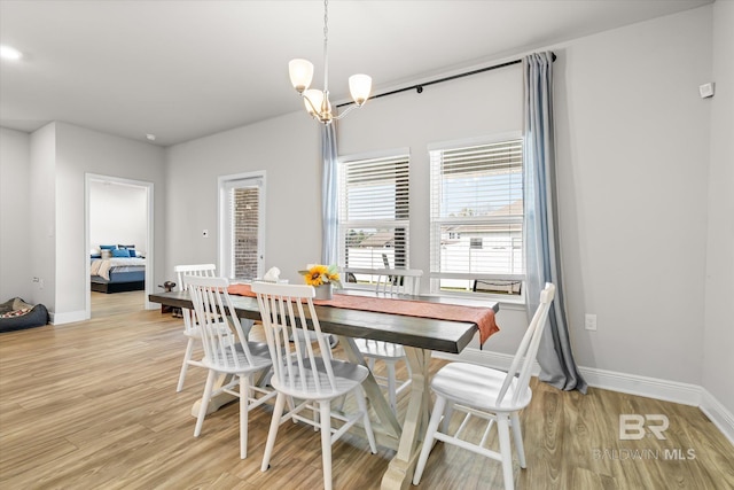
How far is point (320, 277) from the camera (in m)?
2.26
